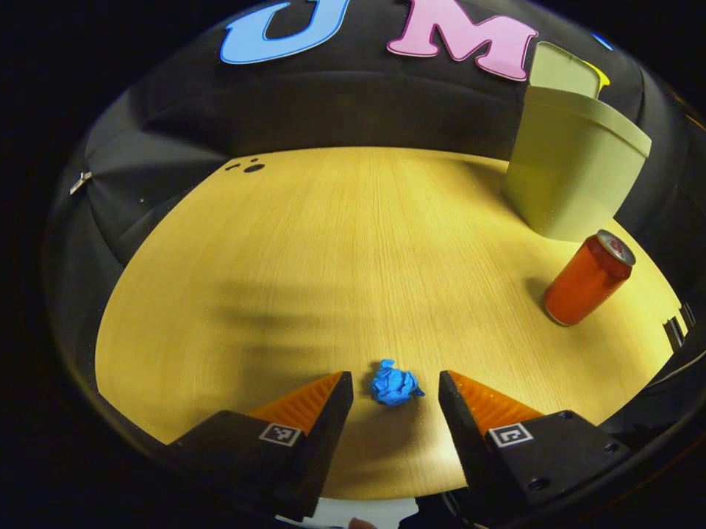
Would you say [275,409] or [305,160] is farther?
[305,160]

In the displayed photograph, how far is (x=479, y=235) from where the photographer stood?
0.281 metres

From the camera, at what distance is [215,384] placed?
15.5cm

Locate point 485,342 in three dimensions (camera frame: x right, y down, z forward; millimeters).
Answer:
(115, 80, 174)

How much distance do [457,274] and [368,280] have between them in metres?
0.096

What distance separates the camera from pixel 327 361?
0.174m

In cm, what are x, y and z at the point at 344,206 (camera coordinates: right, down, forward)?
(-1.4, -9.6, 33.3)

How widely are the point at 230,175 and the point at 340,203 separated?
32.8 centimetres

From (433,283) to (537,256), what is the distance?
0.174 meters

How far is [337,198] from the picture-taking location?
1.147 ft

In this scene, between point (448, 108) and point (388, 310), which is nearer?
point (388, 310)

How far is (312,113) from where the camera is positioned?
434mm

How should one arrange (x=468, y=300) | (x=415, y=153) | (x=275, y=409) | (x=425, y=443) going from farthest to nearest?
(x=415, y=153) > (x=468, y=300) > (x=425, y=443) > (x=275, y=409)

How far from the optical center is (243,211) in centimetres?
33.6

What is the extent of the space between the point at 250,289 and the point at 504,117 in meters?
0.663

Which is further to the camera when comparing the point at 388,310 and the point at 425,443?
the point at 388,310

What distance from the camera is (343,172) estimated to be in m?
0.424

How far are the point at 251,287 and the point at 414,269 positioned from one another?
174 mm

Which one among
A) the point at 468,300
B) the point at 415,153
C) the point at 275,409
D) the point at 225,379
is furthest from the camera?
the point at 415,153

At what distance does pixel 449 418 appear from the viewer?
0.093 m

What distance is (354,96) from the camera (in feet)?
1.297

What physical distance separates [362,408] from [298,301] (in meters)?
0.121

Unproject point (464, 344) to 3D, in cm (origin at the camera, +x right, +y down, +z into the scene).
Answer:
(9.4, 8.0, 17.5)
